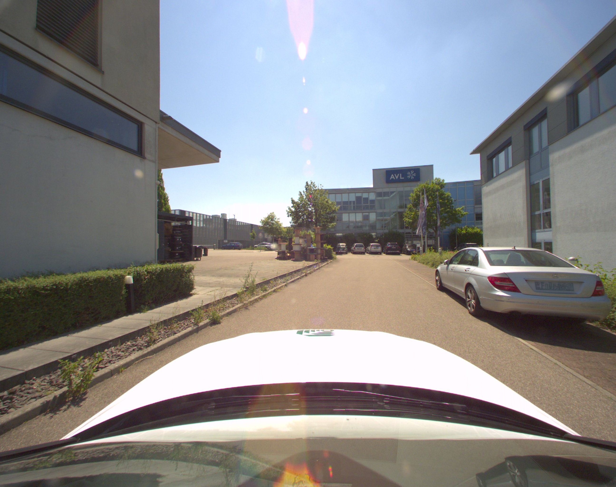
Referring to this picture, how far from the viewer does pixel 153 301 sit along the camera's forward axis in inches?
200

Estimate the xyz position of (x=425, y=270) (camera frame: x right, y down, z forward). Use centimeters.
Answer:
(641, 155, 1299)

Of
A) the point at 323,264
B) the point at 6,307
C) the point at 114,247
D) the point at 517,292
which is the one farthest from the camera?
the point at 323,264

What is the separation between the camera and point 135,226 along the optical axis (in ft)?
19.2

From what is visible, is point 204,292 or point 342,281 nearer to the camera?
point 204,292

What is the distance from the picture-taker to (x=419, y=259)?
18.1 m

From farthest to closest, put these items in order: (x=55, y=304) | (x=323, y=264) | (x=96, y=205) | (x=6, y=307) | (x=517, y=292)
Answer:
(x=323, y=264), (x=96, y=205), (x=517, y=292), (x=55, y=304), (x=6, y=307)

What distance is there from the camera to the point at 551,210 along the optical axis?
1129 cm

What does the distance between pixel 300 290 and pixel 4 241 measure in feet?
21.0

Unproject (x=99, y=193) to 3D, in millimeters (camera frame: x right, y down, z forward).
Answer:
(-4683, -1060, 5065)

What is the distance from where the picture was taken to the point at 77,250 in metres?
4.68

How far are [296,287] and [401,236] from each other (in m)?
32.2

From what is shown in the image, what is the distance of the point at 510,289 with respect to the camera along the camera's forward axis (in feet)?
13.3

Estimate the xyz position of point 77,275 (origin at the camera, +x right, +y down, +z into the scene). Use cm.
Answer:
(-402, 57, 395)

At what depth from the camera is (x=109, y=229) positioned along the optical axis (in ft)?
17.3

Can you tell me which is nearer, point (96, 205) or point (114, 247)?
point (96, 205)

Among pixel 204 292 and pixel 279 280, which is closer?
pixel 204 292

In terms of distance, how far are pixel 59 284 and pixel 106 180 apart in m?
2.80

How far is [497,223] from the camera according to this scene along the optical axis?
16.5m

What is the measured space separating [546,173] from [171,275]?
17198 millimetres

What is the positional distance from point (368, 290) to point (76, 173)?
786 centimetres

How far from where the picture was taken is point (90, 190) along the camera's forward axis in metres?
4.95

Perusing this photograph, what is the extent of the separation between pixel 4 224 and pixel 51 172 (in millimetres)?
1160
